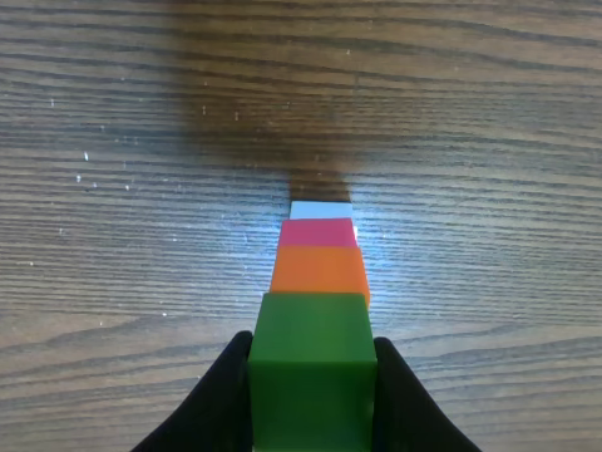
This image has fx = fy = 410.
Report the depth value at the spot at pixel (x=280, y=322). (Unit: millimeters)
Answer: 93 millimeters
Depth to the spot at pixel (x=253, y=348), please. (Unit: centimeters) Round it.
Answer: 9 centimeters
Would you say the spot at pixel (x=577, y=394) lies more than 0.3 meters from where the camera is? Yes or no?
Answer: no
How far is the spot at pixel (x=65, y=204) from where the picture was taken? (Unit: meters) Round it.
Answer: 0.18 meters
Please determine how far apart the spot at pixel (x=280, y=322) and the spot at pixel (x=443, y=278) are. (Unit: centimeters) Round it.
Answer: 12 centimeters
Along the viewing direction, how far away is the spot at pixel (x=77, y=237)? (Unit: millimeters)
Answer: 185 millimeters
